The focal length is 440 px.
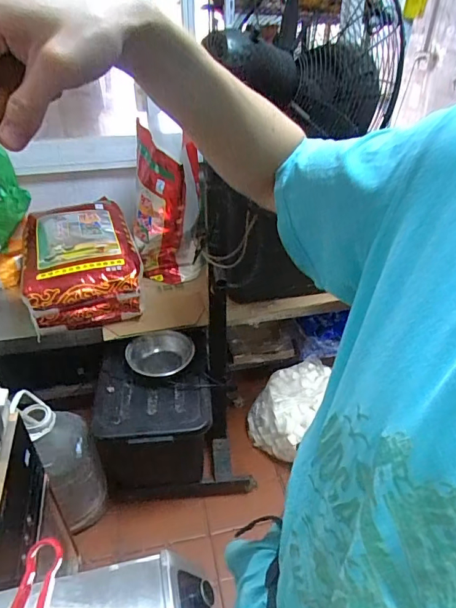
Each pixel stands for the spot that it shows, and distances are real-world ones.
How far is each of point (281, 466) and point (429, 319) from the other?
147.7 centimetres

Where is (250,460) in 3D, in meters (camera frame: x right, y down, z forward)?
(0.082, 0.575, 1.602)

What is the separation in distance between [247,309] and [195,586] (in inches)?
41.15

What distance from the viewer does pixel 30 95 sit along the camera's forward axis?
27.7 cm

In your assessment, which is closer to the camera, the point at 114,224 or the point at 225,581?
the point at 225,581

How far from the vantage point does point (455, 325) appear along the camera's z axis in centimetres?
22.4

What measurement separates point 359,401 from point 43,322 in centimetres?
131.1

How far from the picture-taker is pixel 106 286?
4.509 feet

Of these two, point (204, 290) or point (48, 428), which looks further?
point (204, 290)

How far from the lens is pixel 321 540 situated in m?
0.293

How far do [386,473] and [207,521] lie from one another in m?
1.430

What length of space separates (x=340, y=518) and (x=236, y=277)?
0.993 m

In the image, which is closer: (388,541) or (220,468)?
(388,541)

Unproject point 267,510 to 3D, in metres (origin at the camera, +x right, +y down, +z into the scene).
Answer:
(0.135, 0.716, 1.519)

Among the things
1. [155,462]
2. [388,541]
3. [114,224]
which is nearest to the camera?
[388,541]

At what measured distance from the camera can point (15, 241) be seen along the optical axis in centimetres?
169.5

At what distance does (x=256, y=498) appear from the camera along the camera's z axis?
5.046 ft

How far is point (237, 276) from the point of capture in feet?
4.078

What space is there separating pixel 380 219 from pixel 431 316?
9.7 centimetres

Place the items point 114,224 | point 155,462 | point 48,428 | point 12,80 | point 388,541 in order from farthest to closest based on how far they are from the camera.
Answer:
1. point 114,224
2. point 155,462
3. point 48,428
4. point 12,80
5. point 388,541

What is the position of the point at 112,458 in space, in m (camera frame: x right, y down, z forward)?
(-0.376, 0.505, 1.429)

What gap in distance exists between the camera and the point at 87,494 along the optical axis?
4.738ft

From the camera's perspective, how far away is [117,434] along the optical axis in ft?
4.163
